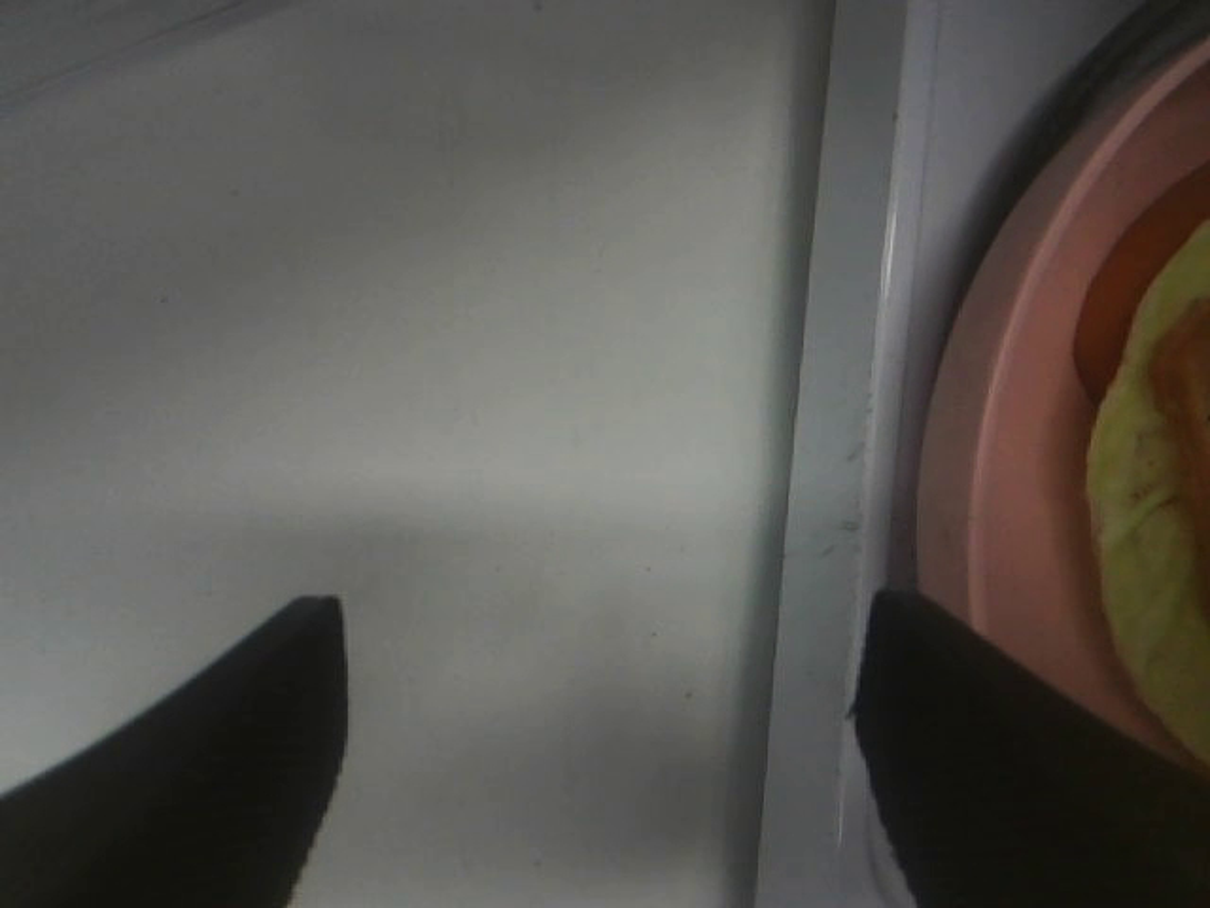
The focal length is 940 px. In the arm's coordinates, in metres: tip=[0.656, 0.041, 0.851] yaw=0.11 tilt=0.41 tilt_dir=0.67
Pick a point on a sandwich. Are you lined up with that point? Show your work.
Sandwich: at (1158, 511)
Spot straight below the gripper: (439, 487)
Error right in the image ≈ 0.135 m
Error up in the image ≈ 0.000 m
Image right, in the arm's axes = (cos(yaw), sin(yaw)) = (cos(0.11), sin(0.11)) = (0.994, 0.110)
Image up, in the arm's axes = (-sin(yaw), cos(yaw)) = (-0.110, 0.994)
Move = error right · image right + error up · image up = 0.135 · (0.994, 0.110) + 0.000 · (-0.110, 0.994) = (0.134, 0.015) m
Goal = tip + move = (0.656, 0.041) + (0.134, 0.015) = (0.790, 0.056) m
Length of the move = √(0.134² + 0.015²) = 0.135 m
Lined up (within 0.02 m)? 0.135 ≥ 0.02, so no
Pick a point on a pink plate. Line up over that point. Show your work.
Pink plate: at (1002, 492)
Spot straight below the gripper: (439, 487)
Error right in the image ≈ 0.108 m
Error up in the image ≈ 0.003 m
Image right, in the arm's axes = (cos(yaw), sin(yaw)) = (cos(0.11), sin(0.11)) = (0.994, 0.110)
Image up, in the arm's axes = (-sin(yaw), cos(yaw)) = (-0.110, 0.994)
Move = error right · image right + error up · image up = 0.108 · (0.994, 0.110) + 0.003 · (-0.110, 0.994) = (0.107, 0.015) m
Goal = tip + move = (0.656, 0.041) + (0.107, 0.015) = (0.763, 0.056) m
Length of the move = √(0.107² + 0.015²) = 0.108 m
Lined up already (within 0.02 m)? 0.108 ≥ 0.02, so no
